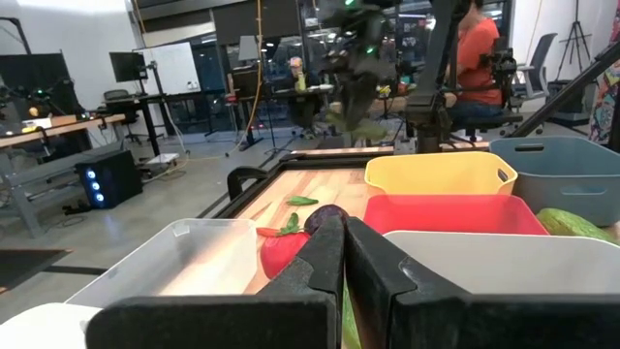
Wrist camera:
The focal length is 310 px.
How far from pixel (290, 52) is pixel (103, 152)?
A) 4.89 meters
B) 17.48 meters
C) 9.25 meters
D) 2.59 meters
D
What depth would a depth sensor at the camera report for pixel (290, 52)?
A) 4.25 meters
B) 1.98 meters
A
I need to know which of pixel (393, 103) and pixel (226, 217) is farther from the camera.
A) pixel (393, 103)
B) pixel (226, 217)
A
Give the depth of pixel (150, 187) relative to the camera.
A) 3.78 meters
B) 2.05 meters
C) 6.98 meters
A
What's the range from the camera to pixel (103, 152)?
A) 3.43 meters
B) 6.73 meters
A
